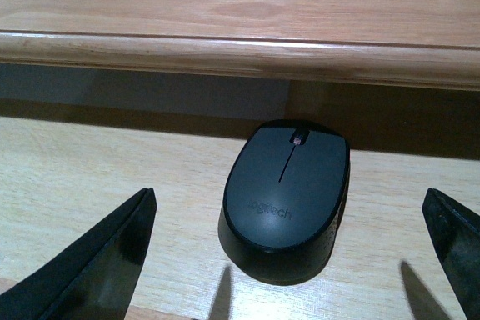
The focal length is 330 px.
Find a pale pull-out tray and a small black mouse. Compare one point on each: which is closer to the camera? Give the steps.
Pale pull-out tray: pixel (87, 187), depth: about 21.0 cm
Small black mouse: pixel (287, 200), depth: about 15.8 cm
Compare the depths: 15.8 < 21.0
Answer: small black mouse
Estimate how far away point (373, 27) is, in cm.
15.1
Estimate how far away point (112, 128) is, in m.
0.237
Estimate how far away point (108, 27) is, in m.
0.175
